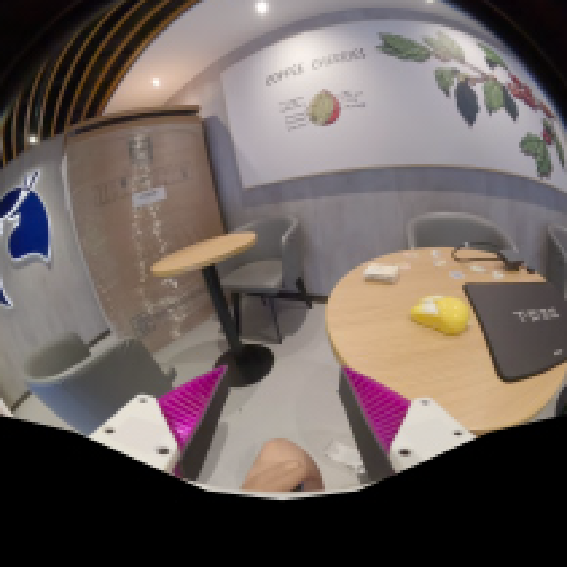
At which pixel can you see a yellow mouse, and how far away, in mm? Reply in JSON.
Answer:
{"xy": [442, 313], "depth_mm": 263}

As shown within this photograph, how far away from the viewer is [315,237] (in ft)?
5.723

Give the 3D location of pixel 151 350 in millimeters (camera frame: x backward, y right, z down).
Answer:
(-1706, -1112, 564)

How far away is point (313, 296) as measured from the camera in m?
2.030

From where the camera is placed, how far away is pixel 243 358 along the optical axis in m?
1.498

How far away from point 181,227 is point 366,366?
1873mm

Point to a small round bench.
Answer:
(205, 253)

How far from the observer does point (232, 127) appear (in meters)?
1.588

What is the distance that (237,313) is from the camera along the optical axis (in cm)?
174.9

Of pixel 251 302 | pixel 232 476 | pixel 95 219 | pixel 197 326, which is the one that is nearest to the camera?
pixel 232 476

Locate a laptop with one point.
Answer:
(517, 323)

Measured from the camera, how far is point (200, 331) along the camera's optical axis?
201.6cm

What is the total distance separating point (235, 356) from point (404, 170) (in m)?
1.579

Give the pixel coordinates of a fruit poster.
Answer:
(385, 90)

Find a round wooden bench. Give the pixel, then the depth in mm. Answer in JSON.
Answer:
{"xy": [412, 350], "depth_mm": 256}

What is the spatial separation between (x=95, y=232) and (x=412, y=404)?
1.828m

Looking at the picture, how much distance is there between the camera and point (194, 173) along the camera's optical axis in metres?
1.766

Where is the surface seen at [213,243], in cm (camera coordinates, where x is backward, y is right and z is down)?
(-125.0, -38.5, -22.4)

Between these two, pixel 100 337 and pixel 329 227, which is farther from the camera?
pixel 100 337

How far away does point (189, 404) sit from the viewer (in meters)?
0.101

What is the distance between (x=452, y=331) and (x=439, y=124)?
134.4cm

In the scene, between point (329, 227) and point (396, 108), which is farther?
point (329, 227)
